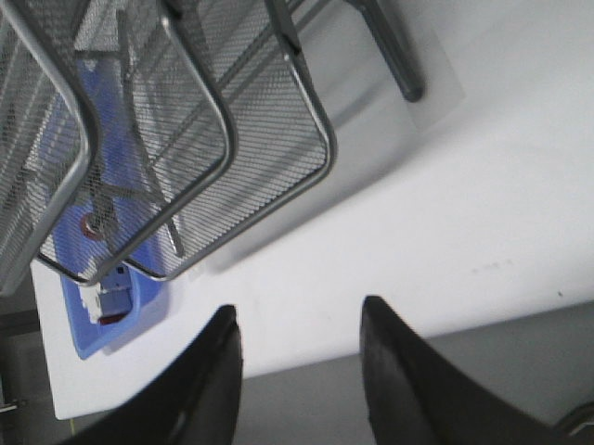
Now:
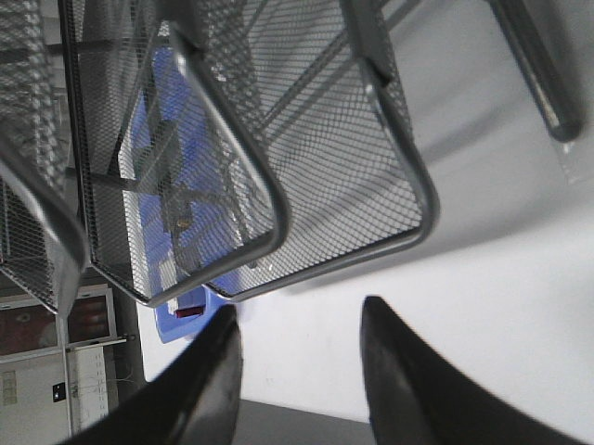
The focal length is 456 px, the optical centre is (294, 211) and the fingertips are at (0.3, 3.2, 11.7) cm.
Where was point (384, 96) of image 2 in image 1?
[297, 62]
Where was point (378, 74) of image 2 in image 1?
[291, 46]
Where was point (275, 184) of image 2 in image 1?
[226, 111]
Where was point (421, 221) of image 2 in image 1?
[325, 157]
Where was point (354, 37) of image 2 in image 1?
[274, 20]
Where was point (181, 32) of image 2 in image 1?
[167, 3]
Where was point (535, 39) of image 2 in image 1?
[391, 35]
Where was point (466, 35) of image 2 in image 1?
[346, 40]
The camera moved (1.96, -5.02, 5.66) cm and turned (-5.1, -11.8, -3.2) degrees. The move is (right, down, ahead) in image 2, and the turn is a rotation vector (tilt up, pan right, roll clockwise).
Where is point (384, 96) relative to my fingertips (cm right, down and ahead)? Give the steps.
Match in image 1: (297, 62)
Lens distortion: small
Without the rotation = (297, 62) rotated by (5.1, 11.8, 3.2) degrees = (404, 14)
Shift in y = 14 - 96 = -82 px
Pixels from centre = 14 - 211 = -197 px
Depth = (focal length × move down - pixels from centre × move ahead) / shift = (456 × (-5.02) - (-197) × 5.66) / (-82) = (-2289.12 - (-1115.02)) / (-82) = -1174.1 / (-82) = 14.3 cm
Right of the camera = (x - centre x) × depth / focal length = (384 - 294) × 14.3 / 456 = 2.8 cm
Down from the camera = (y - centre y) × depth / focal length = (96 - 211) × 14.3 / 456 = -3.6 cm
From the fingertips = (right, down, depth) - fingertips = (2.8, -3.6, 14.3) - (0.3, 3.2, 11.7) = (2.5, -6.8, 2.6) cm
Would the fingertips close on that exact spot? no
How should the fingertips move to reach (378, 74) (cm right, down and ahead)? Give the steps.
Match in image 1: (291, 46)
Lens distortion: small
Without the rotation = (291, 46) rotated by (5.1, 11.8, 3.2) degrees = (399, -3)
Shift in y = -3 - 74 = -77 px
Pixels from centre = -3 - 211 = -214 px
Depth = (focal length × move down - pixels from centre × move ahead) / shift = (456 × (-5.02) - (-214) × 5.66) / (-77) = (-2289.12 - (-1211.24)) / (-77) = -1077.88 / (-77) = 14.0 cm
Right of the camera = (x - centre x) × depth / focal length = (378 - 294) × 14.0 / 456 = 2.6 cm
Down from the camera = (y - centre y) × depth / focal length = (74 - 211) × 14.0 / 456 = -4.2 cm
From the fingertips = (right, down, depth) - fingertips = (2.6, -4.2, 14.0) - (0.3, 3.2, 11.7) = (2.3, -7.4, 2.3) cm
Would the fingertips close on that exact spot? no
